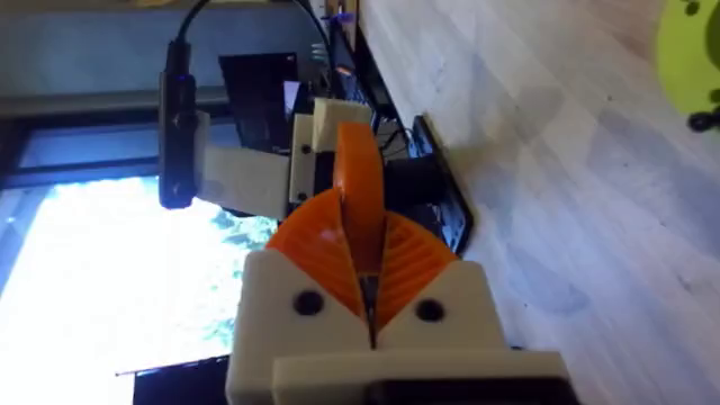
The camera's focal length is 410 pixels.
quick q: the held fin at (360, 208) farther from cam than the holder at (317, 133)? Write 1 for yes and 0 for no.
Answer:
0
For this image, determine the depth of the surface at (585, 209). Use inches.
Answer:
11.1 inches
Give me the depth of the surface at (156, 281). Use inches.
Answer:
112.0 inches
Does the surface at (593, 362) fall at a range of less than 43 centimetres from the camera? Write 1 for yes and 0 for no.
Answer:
1
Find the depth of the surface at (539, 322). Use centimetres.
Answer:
35.1 centimetres
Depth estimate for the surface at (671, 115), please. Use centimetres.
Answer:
21.1 centimetres
